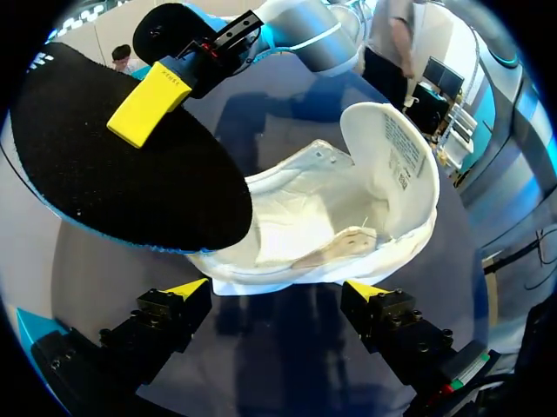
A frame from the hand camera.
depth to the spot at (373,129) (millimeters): 86
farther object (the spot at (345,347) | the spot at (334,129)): spot at (334,129)
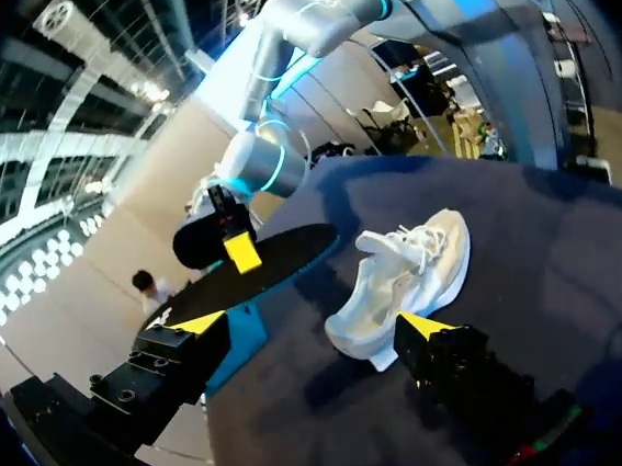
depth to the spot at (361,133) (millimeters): 2335
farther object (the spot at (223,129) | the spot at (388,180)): spot at (223,129)
